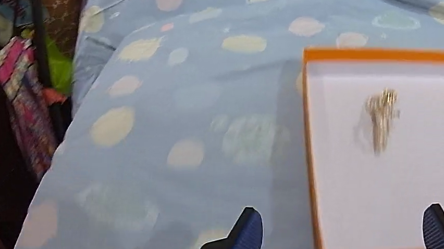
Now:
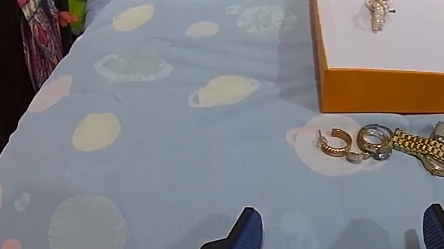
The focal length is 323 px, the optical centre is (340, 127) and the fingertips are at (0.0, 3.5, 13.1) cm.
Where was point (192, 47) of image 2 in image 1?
[176, 183]
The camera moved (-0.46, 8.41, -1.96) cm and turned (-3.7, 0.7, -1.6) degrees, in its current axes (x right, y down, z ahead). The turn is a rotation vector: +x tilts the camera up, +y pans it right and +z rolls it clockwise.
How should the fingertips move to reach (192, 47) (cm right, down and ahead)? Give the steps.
Same point in image 1: (176, 183)
Lens distortion: too large to triangulate
Estimated depth: about 22.4 cm
Right of the camera: about -11.3 cm
Down from the camera: about -6.1 cm
Offset = (right, down, depth) - fingertips = (-11.3, -6.1, 22.4) - (0.0, 3.5, 13.1) = (-11.3, -9.6, 9.3) cm
Between the fingers? no
